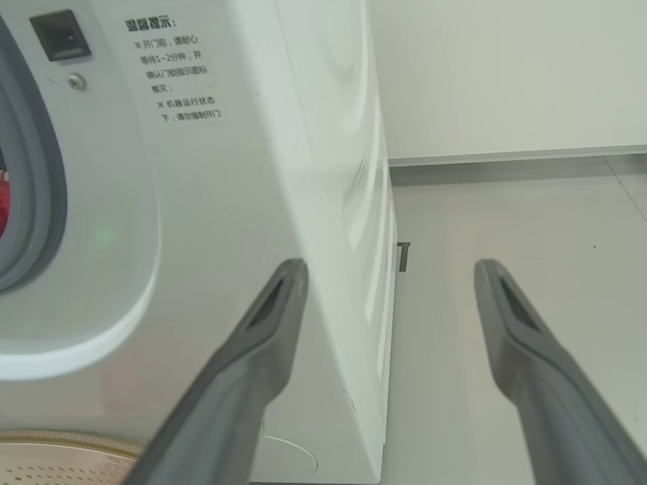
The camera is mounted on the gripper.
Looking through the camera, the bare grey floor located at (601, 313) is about 0.486 m away.
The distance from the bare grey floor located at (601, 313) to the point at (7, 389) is 0.591 m.
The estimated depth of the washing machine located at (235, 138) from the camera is 0.185 m.
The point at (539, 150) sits 0.713 m from the camera.
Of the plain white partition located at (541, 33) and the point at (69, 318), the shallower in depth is the point at (69, 318).
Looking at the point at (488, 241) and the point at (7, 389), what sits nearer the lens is the point at (7, 389).
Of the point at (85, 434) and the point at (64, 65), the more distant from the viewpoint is the point at (85, 434).
